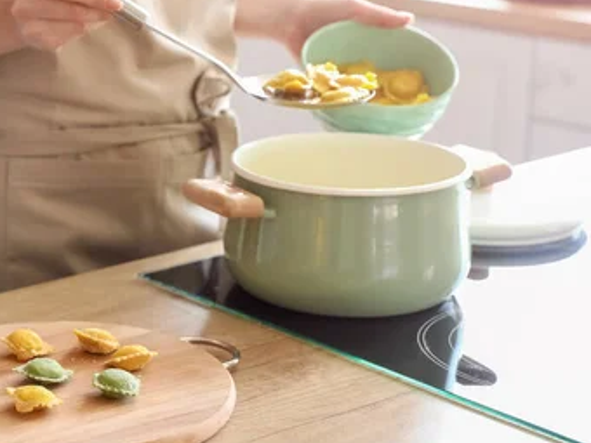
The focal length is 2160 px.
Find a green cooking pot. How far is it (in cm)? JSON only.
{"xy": [348, 221], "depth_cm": 187.2}
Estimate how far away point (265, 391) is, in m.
1.763
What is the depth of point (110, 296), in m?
1.993
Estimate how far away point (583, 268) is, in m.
2.101
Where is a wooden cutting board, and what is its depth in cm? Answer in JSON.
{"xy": [80, 419], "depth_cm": 166.8}
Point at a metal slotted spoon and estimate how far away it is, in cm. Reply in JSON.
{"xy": [145, 23], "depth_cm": 207.7}
